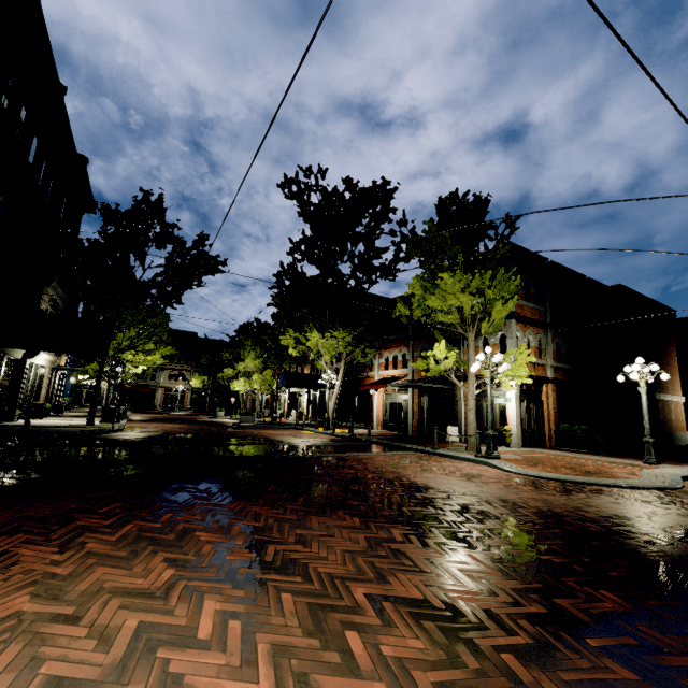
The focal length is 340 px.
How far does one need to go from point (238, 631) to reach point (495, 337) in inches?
669

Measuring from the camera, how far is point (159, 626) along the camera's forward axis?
2.36 m

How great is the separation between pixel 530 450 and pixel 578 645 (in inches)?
557

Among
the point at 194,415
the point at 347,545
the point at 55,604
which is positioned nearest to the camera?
the point at 55,604

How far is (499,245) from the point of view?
13812 mm

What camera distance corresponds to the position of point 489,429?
36.8ft

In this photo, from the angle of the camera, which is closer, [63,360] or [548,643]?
[548,643]

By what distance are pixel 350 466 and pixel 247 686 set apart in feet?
24.7

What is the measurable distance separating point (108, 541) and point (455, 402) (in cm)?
1738

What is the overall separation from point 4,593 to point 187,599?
4.51ft

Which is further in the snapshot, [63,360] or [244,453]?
[63,360]

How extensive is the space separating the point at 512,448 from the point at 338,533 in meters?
13.3

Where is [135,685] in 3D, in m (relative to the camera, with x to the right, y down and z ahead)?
(-1.13, 1.85, 1.86)

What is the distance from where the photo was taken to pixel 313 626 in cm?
245

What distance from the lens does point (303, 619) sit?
2.51m

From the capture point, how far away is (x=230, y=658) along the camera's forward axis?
209cm

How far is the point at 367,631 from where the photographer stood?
2.42 m

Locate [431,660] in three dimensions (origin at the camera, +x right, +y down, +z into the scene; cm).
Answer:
(55, 200, 217)

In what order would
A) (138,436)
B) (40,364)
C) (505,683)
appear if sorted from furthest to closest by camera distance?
(40,364)
(138,436)
(505,683)

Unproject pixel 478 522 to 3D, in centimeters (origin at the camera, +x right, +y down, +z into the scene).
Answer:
(195, 259, 497)

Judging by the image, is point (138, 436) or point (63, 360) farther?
point (63, 360)

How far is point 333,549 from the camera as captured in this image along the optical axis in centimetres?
377

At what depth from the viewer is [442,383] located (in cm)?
1973
